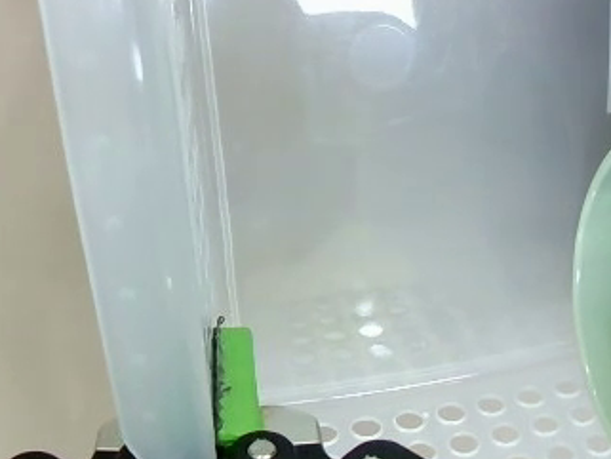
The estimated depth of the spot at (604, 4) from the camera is 20 centimetres.
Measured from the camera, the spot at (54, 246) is 23 centimetres away.
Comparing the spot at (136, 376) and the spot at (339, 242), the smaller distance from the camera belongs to the spot at (136, 376).
